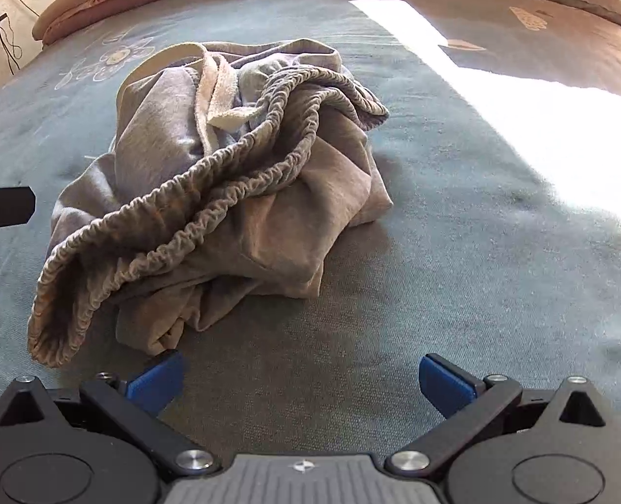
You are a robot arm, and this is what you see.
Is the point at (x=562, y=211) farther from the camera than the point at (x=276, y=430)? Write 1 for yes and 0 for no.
1
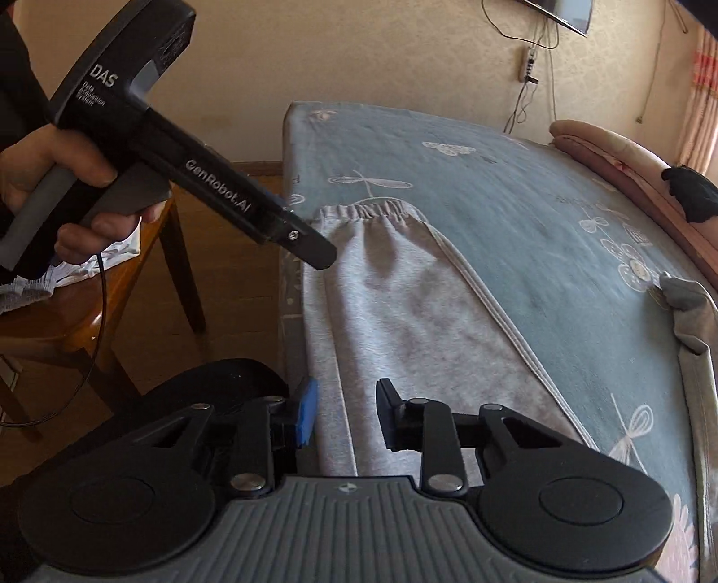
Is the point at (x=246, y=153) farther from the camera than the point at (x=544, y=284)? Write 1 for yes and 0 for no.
1
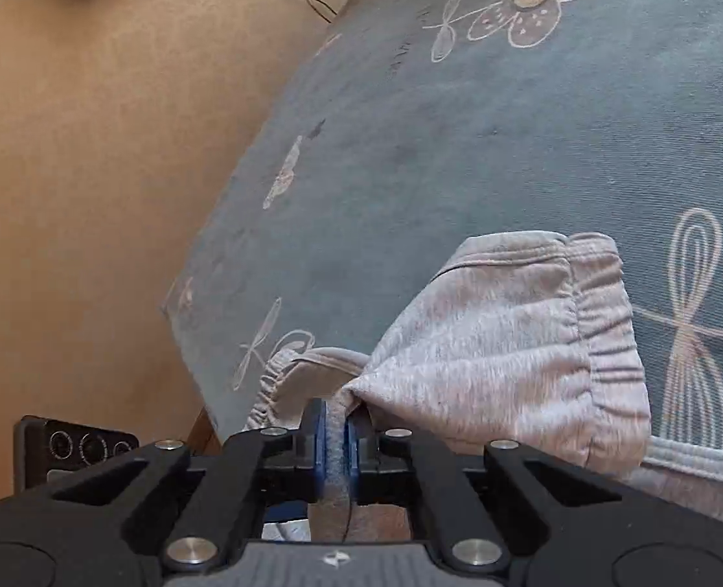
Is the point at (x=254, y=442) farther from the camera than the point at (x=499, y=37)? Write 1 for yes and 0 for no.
0
